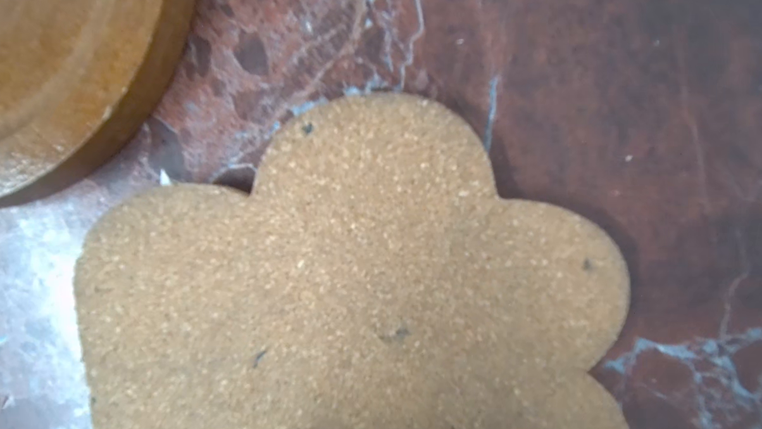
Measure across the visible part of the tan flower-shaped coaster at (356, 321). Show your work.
Physical size ~ 11.7 cm
Opposite edges: (84, 360), (602, 356)
Size in pixels = sqrt((602 - 84)**2 + (360 - 356)**2) = 518 px
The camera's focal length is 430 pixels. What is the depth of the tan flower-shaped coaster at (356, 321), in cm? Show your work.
Depth = focal length * physical size / size in pixels = 430 * 11.7 / 518 = 9.7 cm
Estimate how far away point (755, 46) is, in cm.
9.6
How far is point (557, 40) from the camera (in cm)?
9.5
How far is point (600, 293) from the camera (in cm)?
9.6
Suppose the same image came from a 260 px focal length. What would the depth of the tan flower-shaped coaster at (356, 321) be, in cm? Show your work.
Depth = focal length * physical size / size in pixels = 260 * 11.7 / 518 = 5.9 cm
